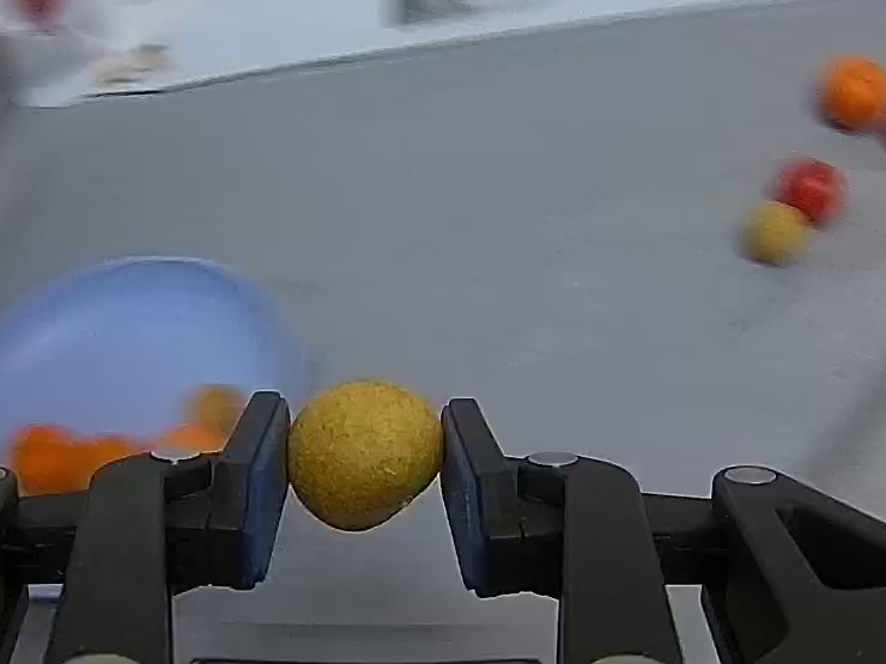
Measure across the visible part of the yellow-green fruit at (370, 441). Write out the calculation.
Physical span ~ 2.4 cm
Opposite edges: (301, 502), (420, 398)
Span in pixels = sqrt((420 - 301)**2 + (502 - 398)**2) = 158 px
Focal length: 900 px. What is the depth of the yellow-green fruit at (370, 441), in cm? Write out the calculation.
Distance = focal length * physical span / span in pixels = 900 * 2.4 / 158 = 13.7 cm
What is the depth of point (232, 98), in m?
0.62
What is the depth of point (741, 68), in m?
0.48
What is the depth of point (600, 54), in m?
0.53
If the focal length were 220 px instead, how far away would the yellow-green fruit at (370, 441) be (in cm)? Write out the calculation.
Distance = focal length * physical span / span in pixels = 220 * 2.4 / 158 = 3.3 cm
